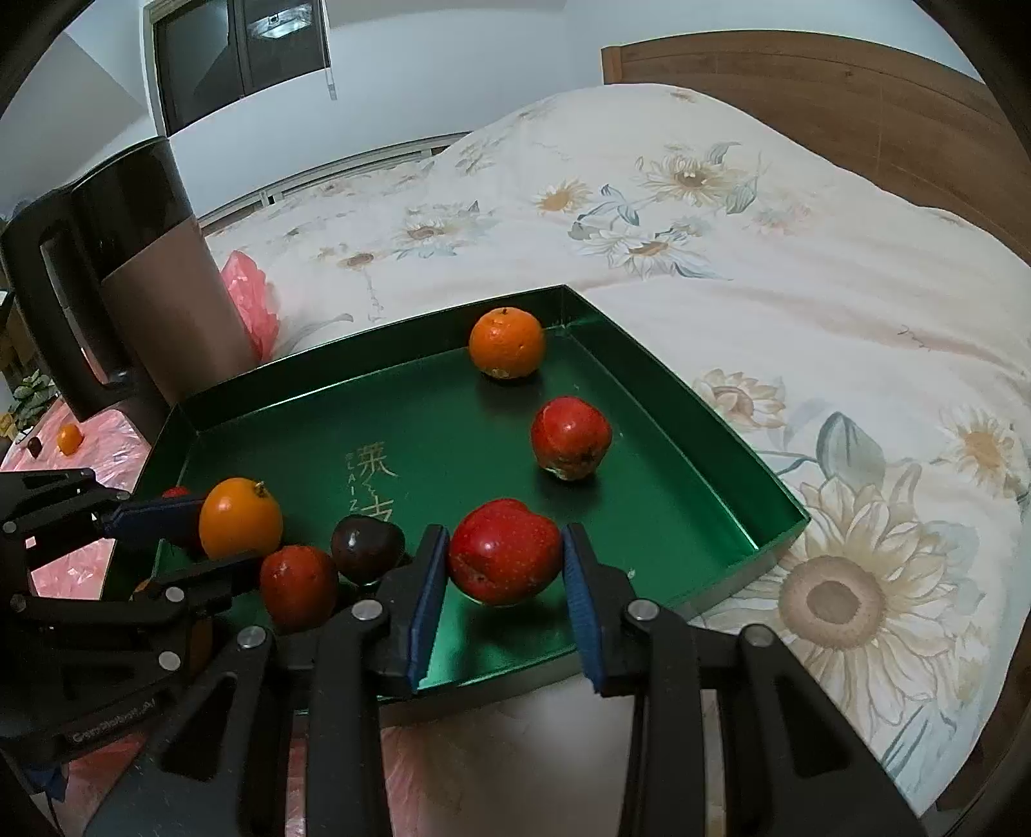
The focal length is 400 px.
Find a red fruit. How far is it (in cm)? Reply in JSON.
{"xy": [506, 550], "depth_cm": 10.1}
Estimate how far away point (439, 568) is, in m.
0.097
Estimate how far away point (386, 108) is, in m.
1.323
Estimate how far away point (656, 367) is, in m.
0.187
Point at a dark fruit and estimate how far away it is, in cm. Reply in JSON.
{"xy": [366, 541], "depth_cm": 13.4}
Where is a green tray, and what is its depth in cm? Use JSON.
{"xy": [677, 489], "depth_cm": 16.6}
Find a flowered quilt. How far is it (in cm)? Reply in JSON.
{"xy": [709, 225], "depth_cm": 36.7}
